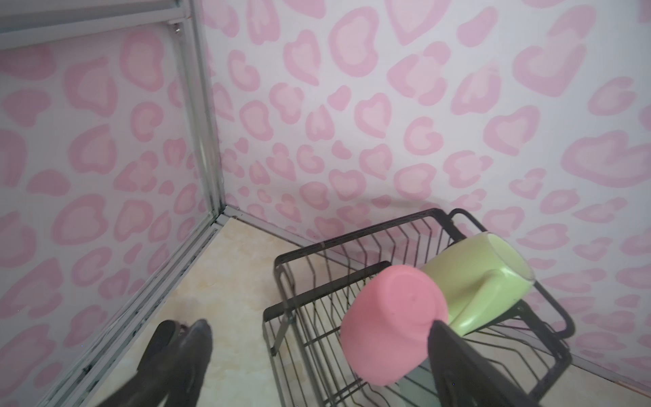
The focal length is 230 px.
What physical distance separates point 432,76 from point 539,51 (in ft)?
0.349

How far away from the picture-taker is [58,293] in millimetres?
317

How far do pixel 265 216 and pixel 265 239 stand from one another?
0.217ft

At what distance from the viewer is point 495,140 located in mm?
318

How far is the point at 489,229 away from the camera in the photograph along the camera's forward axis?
0.404m

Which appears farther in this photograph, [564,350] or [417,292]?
[564,350]

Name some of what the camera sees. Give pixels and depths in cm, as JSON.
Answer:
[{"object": "pink cup", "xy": [391, 324], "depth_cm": 17.2}]

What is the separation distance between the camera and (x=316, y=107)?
0.367 meters

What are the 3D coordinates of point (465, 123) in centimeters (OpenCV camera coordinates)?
(20.7, -10.4, 31.6)

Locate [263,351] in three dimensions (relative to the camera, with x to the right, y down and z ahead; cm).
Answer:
(-9.3, 24.3, 40.0)

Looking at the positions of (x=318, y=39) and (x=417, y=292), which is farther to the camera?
(x=318, y=39)

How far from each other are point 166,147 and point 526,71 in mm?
532

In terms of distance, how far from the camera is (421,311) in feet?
0.582

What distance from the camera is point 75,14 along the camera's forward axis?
0.696 feet

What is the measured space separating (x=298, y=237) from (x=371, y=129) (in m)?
0.320

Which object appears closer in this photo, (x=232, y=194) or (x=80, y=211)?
(x=80, y=211)

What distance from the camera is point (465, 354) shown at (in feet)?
0.234

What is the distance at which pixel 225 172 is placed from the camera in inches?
20.98
